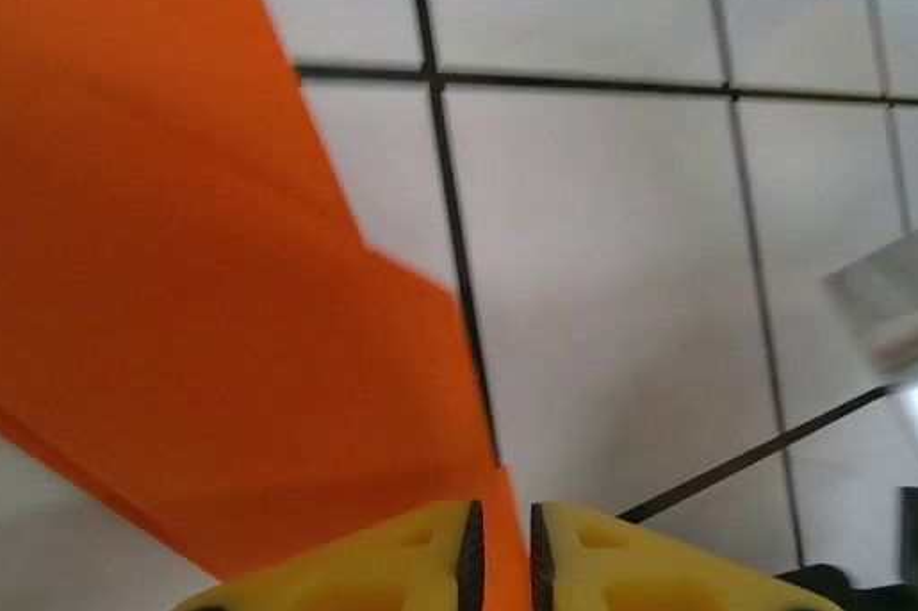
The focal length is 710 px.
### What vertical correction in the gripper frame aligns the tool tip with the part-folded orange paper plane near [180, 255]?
Up by 0.028 metres

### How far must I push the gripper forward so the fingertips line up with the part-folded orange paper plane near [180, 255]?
0.027 metres

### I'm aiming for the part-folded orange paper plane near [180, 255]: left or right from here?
Left

